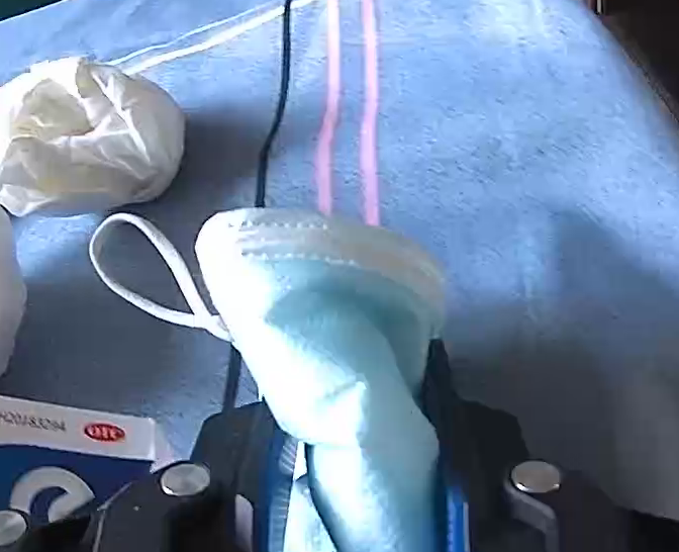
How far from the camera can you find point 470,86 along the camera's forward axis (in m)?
0.190

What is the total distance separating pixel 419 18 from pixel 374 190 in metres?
0.072

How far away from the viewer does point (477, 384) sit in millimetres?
143

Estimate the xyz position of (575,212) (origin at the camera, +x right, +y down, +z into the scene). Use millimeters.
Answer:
(67, -17, 167)

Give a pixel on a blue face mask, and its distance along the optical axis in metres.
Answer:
(342,346), 0.097 metres

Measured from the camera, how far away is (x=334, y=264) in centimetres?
10.7

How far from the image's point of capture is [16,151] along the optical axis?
175 mm

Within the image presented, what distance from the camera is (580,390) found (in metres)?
0.134

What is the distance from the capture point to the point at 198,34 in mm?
268

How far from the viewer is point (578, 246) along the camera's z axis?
16.1cm

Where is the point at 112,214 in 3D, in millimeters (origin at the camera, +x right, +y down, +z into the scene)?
(-79, -20, 205)

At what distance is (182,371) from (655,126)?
0.154 metres

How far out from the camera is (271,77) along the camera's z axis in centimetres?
22.7

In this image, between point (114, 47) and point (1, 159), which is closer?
point (1, 159)

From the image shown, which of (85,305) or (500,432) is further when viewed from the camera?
(85,305)

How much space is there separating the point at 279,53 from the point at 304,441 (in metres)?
0.177

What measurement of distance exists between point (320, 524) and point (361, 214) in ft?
0.337
